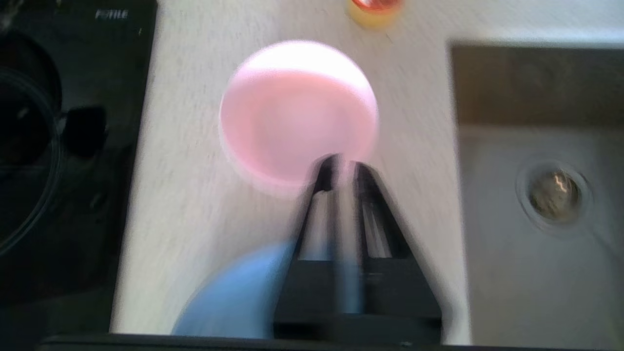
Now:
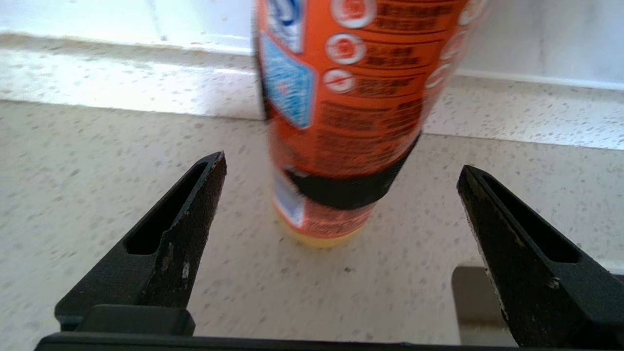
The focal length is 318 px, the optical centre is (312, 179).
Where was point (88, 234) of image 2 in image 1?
[235, 26]
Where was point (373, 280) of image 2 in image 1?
[388, 43]
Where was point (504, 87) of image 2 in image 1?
out of view
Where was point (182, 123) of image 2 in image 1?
out of view
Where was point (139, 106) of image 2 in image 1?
out of view
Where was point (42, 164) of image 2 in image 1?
out of view
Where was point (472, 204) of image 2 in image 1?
on the gripper
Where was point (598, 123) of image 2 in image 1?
out of view
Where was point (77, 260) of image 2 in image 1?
[234, 39]
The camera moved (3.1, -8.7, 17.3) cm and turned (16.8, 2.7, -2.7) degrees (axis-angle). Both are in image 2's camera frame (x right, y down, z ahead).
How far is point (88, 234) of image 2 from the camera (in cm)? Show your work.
In image 1: (235, 26)
Lens distortion: small
With the camera's turn undone = (235, 26) rotated by (-16.8, -2.7, 2.7) degrees = (231, 125)
Shift in x = 231 - 88 = 143 px
Pixels from centre = 231 - 312 = -81 px
Depth = (focal length * move right - pixels from centre * move ahead) / shift = (318 * 3.1 - (-81) * 17.3) / 143 = (985.8 - (-1401.3)) / 143 = 2387.1 / 143 = 16.7 cm
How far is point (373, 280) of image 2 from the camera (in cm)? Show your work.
In image 1: (388, 43)
Lens distortion: small
With the camera's turn undone = (388, 43) rotated by (-16.8, -2.7, 2.7) degrees = (371, 147)
Shift in y = 147 - 280 = -133 px
Pixels from centre = 147 - 179 = -32 px
Depth = (focal length * move down - pixels from centre * move ahead) / shift = (318 * (-8.7) - (-32) * 17.3) / (-133) = (-2766.6 - (-553.6)) / (-133) = -2213 / (-133) = 16.6 cm
